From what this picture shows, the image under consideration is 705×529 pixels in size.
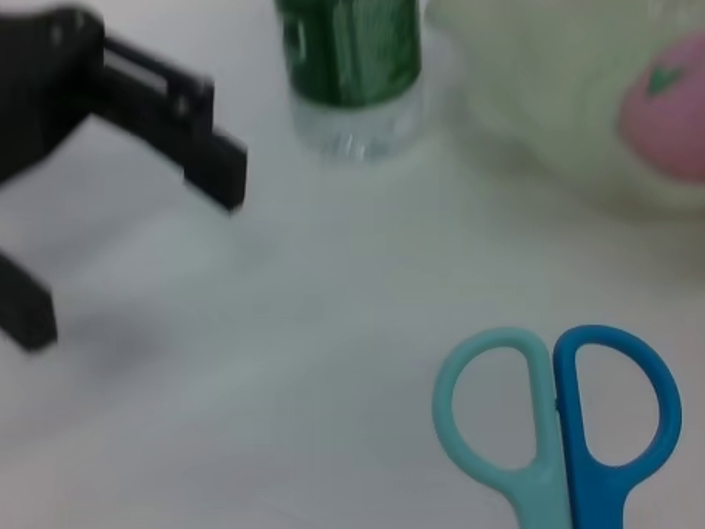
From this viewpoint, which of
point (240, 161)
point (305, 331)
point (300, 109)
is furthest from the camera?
point (300, 109)

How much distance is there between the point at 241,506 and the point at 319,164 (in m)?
0.170

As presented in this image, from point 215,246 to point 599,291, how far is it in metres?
0.155

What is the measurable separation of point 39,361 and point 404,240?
14.8cm

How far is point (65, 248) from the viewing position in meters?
0.397

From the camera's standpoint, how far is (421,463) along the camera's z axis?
30.5 centimetres

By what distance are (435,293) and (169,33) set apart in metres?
0.241

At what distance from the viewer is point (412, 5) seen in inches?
14.68

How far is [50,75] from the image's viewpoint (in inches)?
10.54

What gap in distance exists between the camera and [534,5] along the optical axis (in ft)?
1.432

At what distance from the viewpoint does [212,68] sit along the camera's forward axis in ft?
1.576

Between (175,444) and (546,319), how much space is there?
0.456 feet

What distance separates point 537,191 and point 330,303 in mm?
102

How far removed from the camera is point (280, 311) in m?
0.359

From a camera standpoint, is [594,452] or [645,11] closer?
[594,452]

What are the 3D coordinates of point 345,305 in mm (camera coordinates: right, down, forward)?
(-3, 16, 357)

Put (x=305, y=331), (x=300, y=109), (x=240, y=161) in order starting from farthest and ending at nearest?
(x=300, y=109)
(x=305, y=331)
(x=240, y=161)

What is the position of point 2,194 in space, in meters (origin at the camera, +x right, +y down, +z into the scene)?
(-0.157, -0.032, 0.426)

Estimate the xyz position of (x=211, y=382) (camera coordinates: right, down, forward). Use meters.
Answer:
(-0.051, 0.043, 0.338)

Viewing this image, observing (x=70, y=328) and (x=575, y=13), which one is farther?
(x=575, y=13)

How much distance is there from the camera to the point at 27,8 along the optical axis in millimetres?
541

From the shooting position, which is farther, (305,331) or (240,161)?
(305,331)

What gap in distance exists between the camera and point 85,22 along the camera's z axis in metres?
0.282
